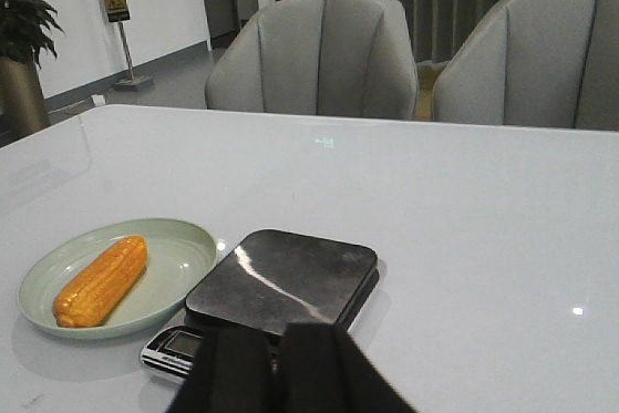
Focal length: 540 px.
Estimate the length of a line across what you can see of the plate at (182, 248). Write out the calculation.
True span ≈ 19.2 cm
Edge pixels: (21, 312), (216, 246)
Span in pixels = √((216 − 21)² + (312 − 246)²) = 206 px
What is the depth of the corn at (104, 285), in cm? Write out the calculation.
True span ≈ 4.5 cm
Edge pixels: (86, 267), (120, 300)
Span in pixels = √((120 − 86)² + (300 − 267)²) = 47 px
Distance from the camera = focal length × true span / span in pixels = 540 × 4.5 / 47 = 51.7 cm
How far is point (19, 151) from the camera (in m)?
1.00
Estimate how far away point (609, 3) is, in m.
0.98
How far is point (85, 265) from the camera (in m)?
0.59
